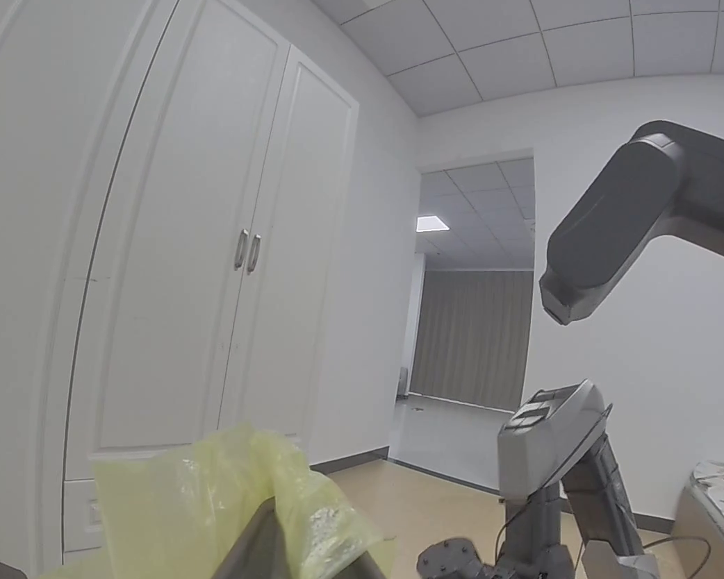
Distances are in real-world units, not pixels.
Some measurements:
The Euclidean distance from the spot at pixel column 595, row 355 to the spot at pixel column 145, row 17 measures 263 centimetres.
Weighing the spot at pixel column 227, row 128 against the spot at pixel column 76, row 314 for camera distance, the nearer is the spot at pixel column 76, row 314.
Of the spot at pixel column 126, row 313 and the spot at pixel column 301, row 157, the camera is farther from the spot at pixel column 301, row 157.
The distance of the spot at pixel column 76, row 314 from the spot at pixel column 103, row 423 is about 25 centimetres.
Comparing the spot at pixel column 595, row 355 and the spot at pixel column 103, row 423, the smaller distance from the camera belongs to the spot at pixel column 103, row 423.
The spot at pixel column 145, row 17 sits 66 centimetres from the camera.
